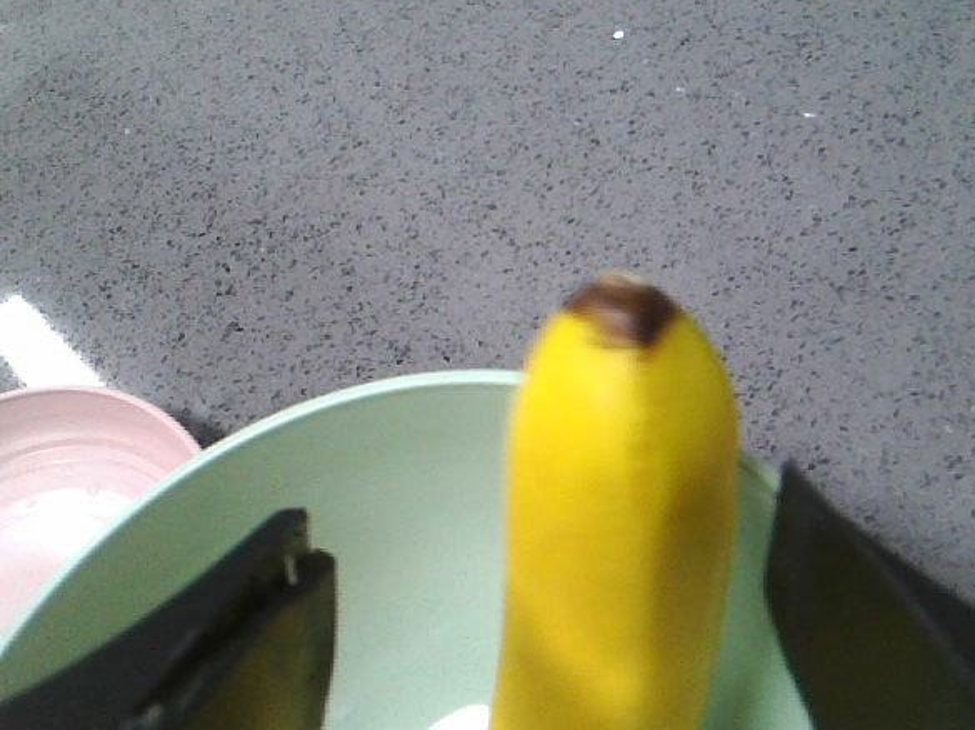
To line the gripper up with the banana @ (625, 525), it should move 1.0 cm right and 0.8 cm up.
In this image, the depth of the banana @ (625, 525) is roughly 11.1 cm.
